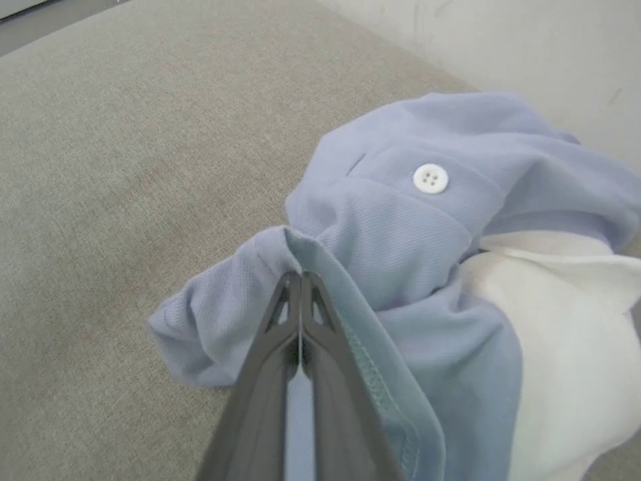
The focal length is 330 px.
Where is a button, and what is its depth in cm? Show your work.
Location: (431, 179)
Edge pixels: (413, 179), (448, 179)
Apparent size = 448 − 413 = 35 px
True size ≈ 1.3 cm
Depth = focal length × true size ÷ apparent size = 330 × 1.3 ÷ 35 = 12.3 cm
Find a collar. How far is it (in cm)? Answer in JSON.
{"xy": [564, 335], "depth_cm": 13.0}
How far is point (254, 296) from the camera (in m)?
0.109
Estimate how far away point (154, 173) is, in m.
0.239
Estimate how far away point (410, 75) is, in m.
0.323
